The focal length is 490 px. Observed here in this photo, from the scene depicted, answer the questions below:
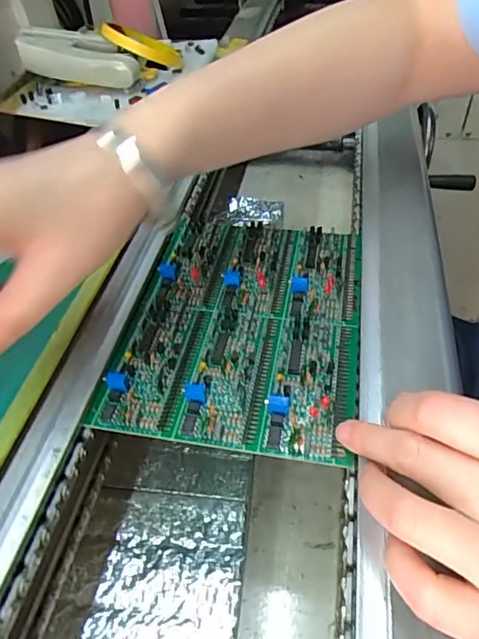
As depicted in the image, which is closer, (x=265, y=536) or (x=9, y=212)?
(x=9, y=212)

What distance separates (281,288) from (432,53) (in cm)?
16.1

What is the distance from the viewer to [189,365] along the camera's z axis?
0.259 m

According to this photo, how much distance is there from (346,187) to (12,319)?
46.7 centimetres

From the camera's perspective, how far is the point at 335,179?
57.8cm

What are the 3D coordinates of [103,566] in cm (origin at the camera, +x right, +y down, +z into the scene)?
(-7.7, 14.0, 28.6)

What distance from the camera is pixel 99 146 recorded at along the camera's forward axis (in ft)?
0.664

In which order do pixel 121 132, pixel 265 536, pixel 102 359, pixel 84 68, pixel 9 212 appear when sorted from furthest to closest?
pixel 84 68 → pixel 265 536 → pixel 102 359 → pixel 121 132 → pixel 9 212

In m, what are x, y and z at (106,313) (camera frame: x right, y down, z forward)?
(-0.075, -0.003, 0.276)

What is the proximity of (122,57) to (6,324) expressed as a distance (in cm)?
34.6

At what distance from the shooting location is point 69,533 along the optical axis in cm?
23.5

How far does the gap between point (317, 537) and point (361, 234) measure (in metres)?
0.194

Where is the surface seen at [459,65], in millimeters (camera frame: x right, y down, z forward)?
(131, -151, 282)

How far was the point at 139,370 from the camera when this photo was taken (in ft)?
0.850

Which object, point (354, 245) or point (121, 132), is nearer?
point (121, 132)

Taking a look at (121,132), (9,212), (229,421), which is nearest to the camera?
(9,212)

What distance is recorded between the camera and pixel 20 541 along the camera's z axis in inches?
7.90

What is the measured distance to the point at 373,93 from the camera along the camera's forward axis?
28.2cm

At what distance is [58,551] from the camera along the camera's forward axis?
22.8 centimetres

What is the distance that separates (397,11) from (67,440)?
28.7 centimetres

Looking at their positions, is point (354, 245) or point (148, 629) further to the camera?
point (354, 245)

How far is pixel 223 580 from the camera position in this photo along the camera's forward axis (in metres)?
0.278

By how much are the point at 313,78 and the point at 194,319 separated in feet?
0.486
